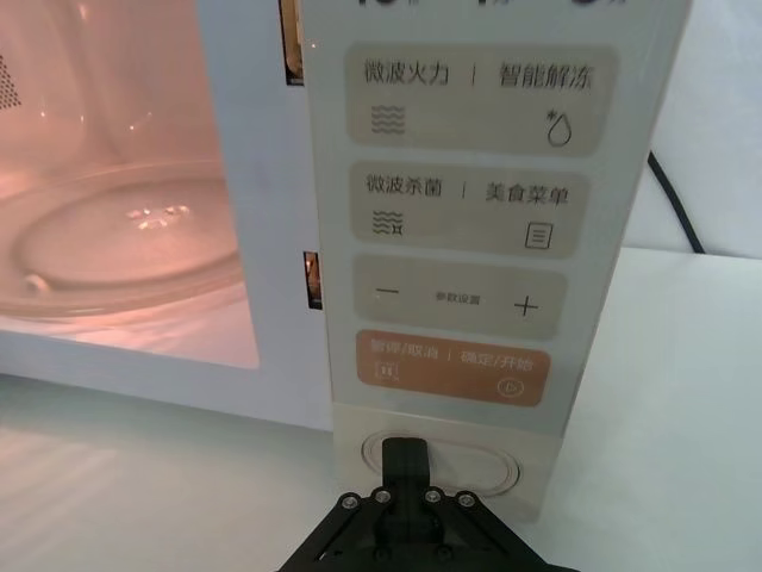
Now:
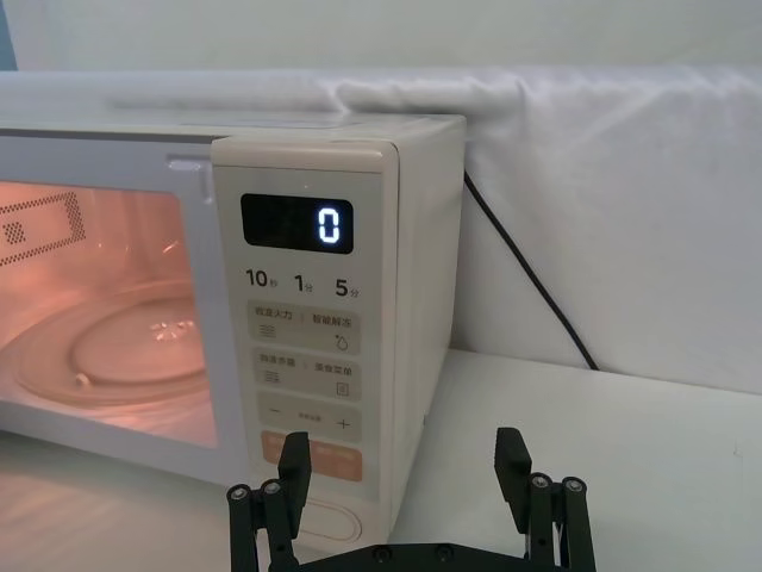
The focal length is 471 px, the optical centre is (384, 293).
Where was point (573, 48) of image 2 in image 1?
out of view
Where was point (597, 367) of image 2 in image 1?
[702, 250]
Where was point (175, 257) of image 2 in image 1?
[149, 134]
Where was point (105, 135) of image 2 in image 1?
out of view
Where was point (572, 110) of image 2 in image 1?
out of view
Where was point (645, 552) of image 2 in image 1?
out of view
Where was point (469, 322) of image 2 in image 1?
hidden
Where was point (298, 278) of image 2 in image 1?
out of view
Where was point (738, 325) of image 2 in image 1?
out of view
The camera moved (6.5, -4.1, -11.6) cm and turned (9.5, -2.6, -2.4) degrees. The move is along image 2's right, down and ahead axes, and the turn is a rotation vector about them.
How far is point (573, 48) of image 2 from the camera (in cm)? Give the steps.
Same point in image 1: out of view, so can't triangulate
Depth by eye ≈ 49.6 cm
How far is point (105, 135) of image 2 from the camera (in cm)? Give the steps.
Same point in image 1: out of view, so can't triangulate
Depth by eye ≈ 21.8 cm
